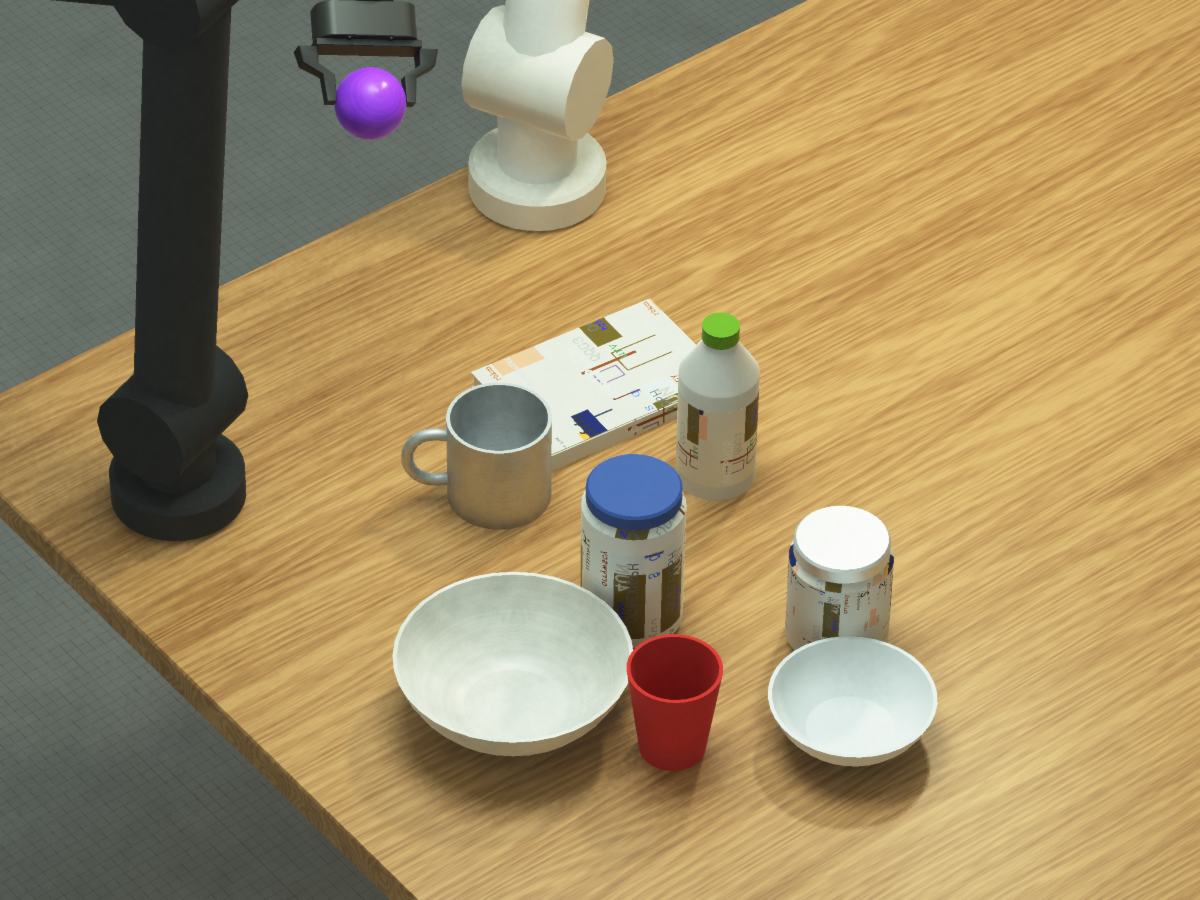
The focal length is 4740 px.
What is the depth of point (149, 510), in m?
3.756
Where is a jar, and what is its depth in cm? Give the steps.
Pixel: (839, 577)
Edge pixels: (837, 636), (844, 506)
Apparent size = √((844 − 837)² + (636 − 506)²) = 130 px
Real size ≈ 10.0 cm
Depth = focal length × real size / apparent size = 4740 × 10.0 / 130 = 364.6 cm
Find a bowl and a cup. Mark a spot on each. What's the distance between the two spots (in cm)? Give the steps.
Bowl: at (512, 662), depth ≈ 367.4 cm
Cup: at (673, 698), depth ≈ 361.7 cm
Offset in the image plane ≈ 12.6 cm
Depth offset = 367.4 − 361.7 = 5.7 cm
Distance = √(offset in the image plane² + depth offset²) = √(12.6² + 5.7²) = 13.8 cm
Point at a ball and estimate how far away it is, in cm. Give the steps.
Pixel: (370, 103)
Edge pixels: (370, 67), (370, 139)
Apparent size = 139 − 67 = 72 px
Real size ≈ 5.6 cm
Depth = focal length × real size / apparent size = 4740 × 5.6 / 72 = 368.7 cm
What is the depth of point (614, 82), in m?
5.275
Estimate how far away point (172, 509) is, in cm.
375.4
